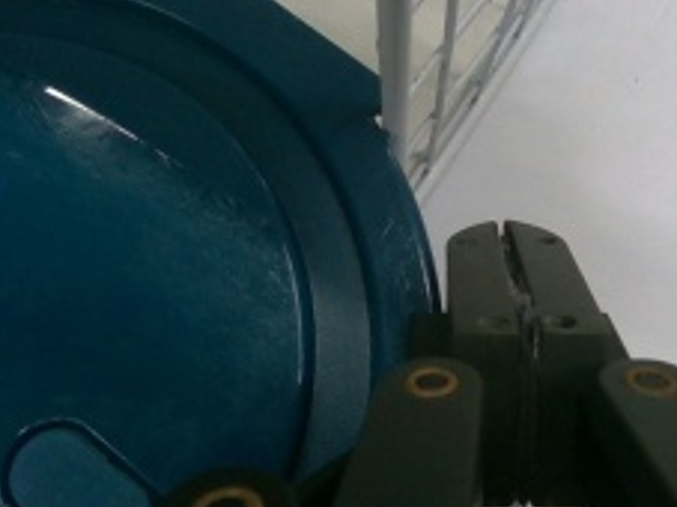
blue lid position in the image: (70, 272)
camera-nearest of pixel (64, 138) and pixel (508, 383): pixel (508, 383)
